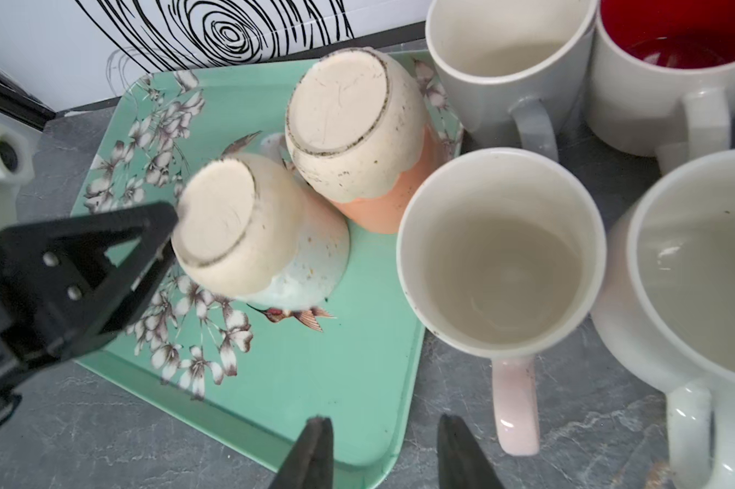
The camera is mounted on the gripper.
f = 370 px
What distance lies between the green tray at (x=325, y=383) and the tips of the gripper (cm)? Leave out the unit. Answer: 18.1
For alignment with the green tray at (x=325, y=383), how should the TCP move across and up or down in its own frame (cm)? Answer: 4.4 left; 12.3 down
